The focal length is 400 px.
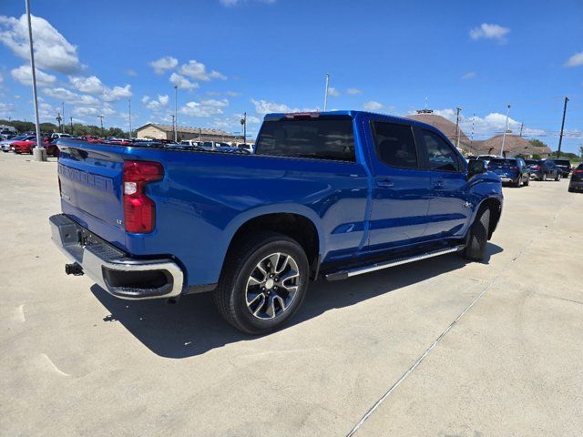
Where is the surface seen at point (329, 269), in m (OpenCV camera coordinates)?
(0.37, 0.50, 3.88)

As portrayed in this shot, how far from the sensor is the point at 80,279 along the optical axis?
4383 millimetres

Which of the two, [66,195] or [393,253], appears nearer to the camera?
[66,195]

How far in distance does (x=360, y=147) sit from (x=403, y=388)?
2242mm

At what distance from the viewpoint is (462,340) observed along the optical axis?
3473mm

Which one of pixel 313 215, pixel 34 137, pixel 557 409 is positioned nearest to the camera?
pixel 557 409

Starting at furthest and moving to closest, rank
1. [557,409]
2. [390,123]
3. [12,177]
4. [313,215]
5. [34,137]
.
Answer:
[34,137], [12,177], [390,123], [313,215], [557,409]

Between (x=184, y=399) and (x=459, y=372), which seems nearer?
(x=184, y=399)

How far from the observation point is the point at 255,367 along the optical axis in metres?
2.89

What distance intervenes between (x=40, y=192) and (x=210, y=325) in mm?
9447

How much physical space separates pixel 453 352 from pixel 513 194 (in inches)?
697

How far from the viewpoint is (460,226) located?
18.2 feet

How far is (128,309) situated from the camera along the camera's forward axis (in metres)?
3.71

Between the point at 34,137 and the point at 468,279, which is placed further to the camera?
the point at 34,137

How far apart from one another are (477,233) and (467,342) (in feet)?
9.70

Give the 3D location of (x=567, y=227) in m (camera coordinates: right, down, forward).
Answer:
(6.84, 0.21, 9.83)

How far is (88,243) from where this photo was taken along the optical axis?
320 centimetres

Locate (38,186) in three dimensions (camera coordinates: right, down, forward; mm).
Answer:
(-7584, -970, 11883)

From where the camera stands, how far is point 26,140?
31688 mm

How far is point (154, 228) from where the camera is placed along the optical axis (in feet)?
8.42

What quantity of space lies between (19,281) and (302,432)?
11.8 feet

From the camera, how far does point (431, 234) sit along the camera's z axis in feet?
16.4

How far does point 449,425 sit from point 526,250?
5677 mm
